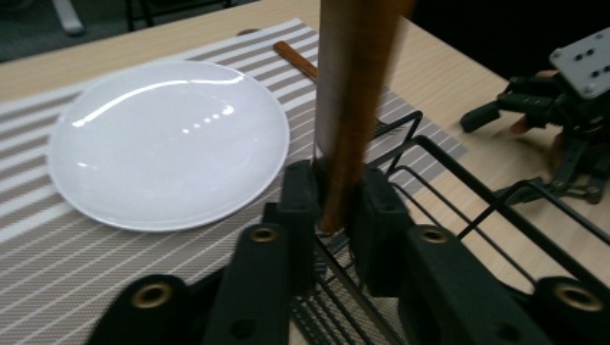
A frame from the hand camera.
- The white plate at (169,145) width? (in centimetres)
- Maybe 19.6 cm.
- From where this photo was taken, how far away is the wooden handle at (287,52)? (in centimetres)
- 38.4 cm from the camera.
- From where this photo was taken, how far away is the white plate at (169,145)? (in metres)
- Looks like 0.281 m.
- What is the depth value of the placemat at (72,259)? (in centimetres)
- Somewhere near 21.7 cm.
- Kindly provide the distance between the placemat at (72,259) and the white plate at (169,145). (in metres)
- It's about 0.114 m.
